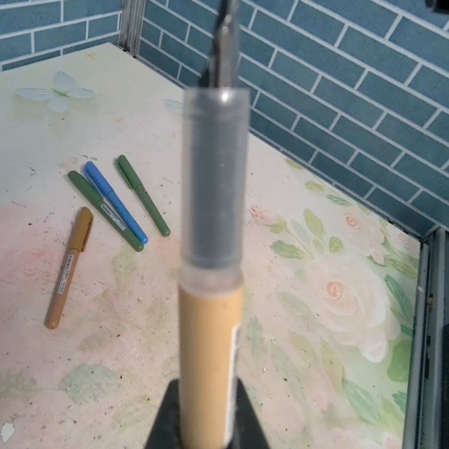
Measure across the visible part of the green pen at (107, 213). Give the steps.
Real size ≈ 13.8 cm
Edge pixels: (70, 171), (140, 251)
Size in pixels = √((140 - 70)² + (251 - 171)²) = 106 px
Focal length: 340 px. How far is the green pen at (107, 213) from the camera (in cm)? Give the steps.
Depth = focal length × real size / size in pixels = 340 × 13.8 / 106 = 44.3 cm
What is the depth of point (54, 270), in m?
0.35
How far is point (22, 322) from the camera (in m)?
0.31
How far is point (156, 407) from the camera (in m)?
0.30
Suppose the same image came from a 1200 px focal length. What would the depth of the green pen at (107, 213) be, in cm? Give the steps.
Depth = focal length × real size / size in pixels = 1200 × 13.8 / 106 = 156.2 cm
